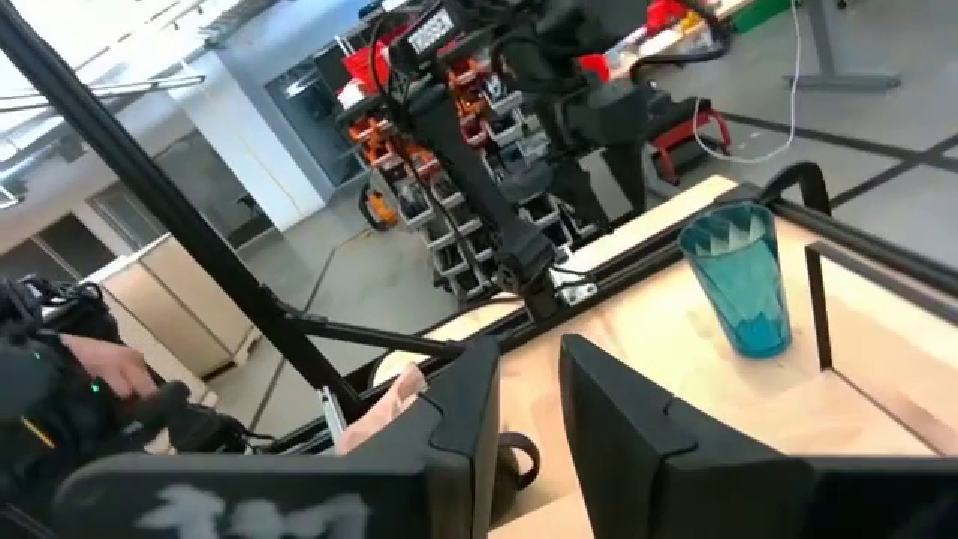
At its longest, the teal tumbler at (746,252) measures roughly 17 cm.
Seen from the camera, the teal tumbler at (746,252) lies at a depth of 46 cm.
